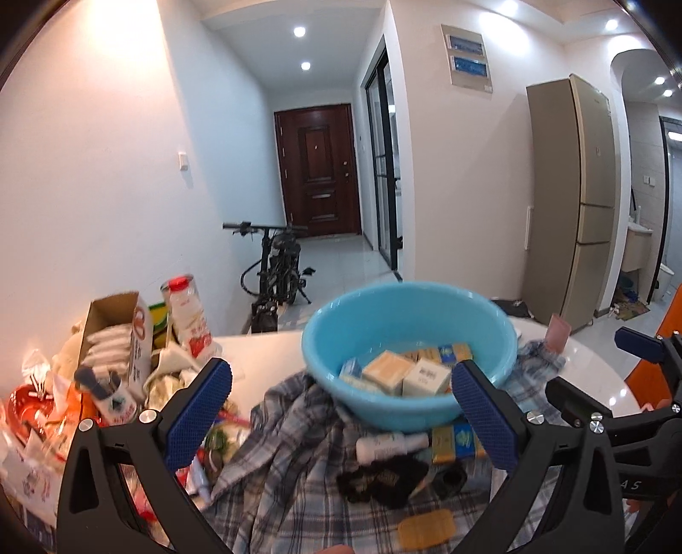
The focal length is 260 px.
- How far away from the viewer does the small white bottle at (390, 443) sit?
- 0.267 meters
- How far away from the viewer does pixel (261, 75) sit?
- 2.305 meters
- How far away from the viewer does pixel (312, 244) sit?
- 3.901 meters
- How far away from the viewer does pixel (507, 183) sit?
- 1.399 meters
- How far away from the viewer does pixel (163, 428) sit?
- 0.058 meters
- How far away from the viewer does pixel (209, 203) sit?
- 1.412 meters
